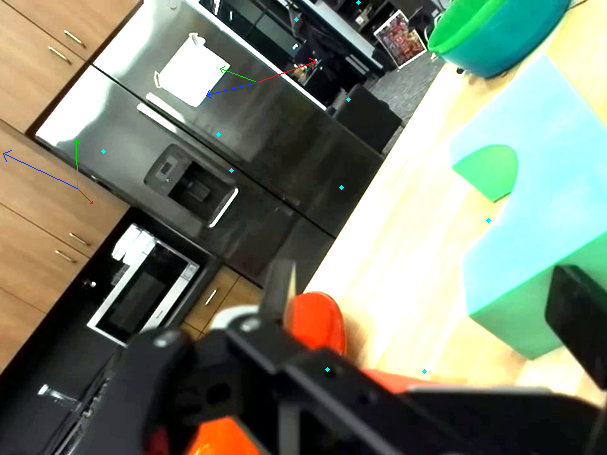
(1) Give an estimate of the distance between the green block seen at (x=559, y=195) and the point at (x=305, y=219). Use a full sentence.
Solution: Taking depth into account, the green block seen at (x=559, y=195) and the point at (x=305, y=219) are 1.898 m apart.
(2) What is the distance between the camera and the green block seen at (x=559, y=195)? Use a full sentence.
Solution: Seen from the camera, the green block seen at (x=559, y=195) lies at a depth of 0.165 m.
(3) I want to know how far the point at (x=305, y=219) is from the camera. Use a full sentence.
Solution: Seen from the camera, the point at (x=305, y=219) lies at a depth of 2.061 m.
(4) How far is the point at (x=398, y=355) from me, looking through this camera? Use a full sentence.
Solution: The point at (x=398, y=355) sits 0.269 m from the camera.
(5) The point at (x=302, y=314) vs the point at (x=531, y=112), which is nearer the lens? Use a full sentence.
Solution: The point at (x=302, y=314) and the point at (x=531, y=112) differ in depth, and the closer of them is the point at (x=531, y=112).
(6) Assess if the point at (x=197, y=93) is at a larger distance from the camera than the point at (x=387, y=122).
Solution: No
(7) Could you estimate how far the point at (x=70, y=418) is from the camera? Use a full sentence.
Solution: The distance between the lens and the point at (x=70, y=418) is 2.154 m.
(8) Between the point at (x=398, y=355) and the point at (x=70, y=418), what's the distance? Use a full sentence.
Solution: The real-world distance between the point at (x=398, y=355) and the point at (x=70, y=418) is approximately 2.311 m.
